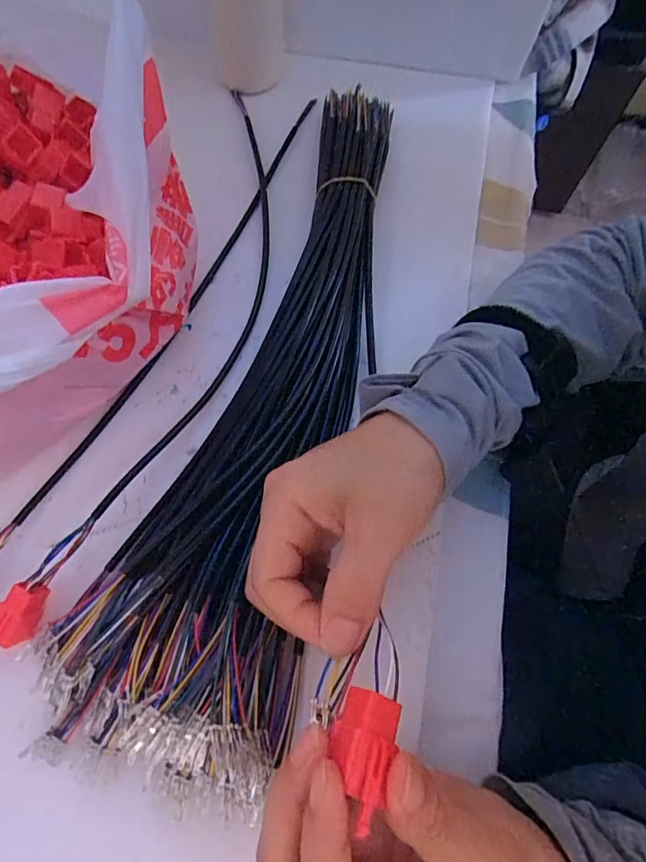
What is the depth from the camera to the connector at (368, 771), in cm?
15.5
